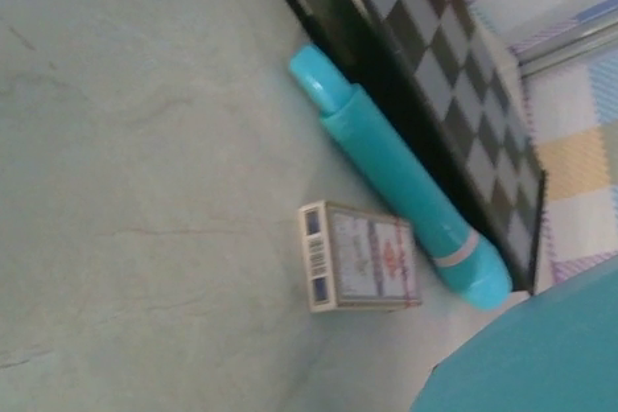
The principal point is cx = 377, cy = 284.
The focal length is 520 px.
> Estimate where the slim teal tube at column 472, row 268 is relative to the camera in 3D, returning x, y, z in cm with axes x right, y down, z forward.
(6.9, -1.1, 38.3)
